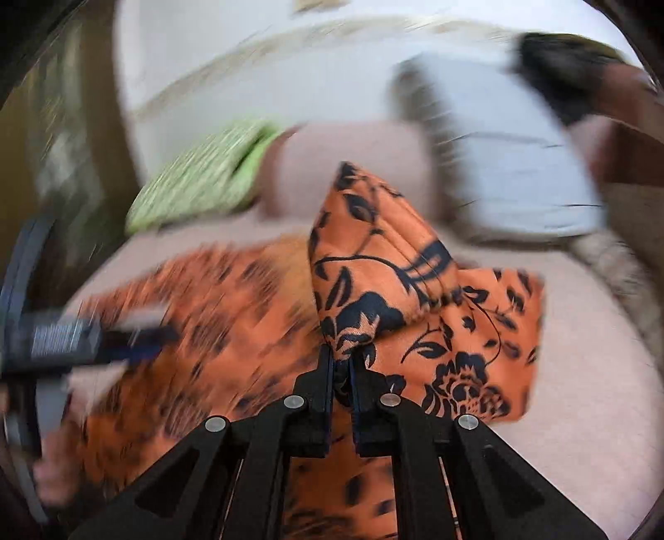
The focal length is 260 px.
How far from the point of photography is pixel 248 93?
70.7 cm

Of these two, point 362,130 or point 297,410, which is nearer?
point 297,410

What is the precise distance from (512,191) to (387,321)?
0.447 metres

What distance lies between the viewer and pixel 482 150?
0.410 m

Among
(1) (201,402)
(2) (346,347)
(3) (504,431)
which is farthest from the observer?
(1) (201,402)

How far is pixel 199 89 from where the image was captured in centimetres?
70.0

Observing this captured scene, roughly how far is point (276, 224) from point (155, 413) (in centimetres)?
50.1

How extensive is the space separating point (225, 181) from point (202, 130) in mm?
495

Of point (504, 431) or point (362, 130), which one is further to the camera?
point (362, 130)

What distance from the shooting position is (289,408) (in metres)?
0.076

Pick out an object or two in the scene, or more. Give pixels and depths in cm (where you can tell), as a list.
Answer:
- green cloth (199, 174): 62.2 cm
- pale bed (581, 374)

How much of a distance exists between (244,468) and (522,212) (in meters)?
0.522

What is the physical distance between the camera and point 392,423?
0.073 m

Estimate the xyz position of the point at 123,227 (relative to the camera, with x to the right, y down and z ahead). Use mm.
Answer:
(-1038, -289, 907)

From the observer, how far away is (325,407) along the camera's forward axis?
8.1cm

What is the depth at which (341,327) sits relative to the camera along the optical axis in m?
0.123

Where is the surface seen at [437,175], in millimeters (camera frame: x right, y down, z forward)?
(231, -257, 518)

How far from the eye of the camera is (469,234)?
43.8cm
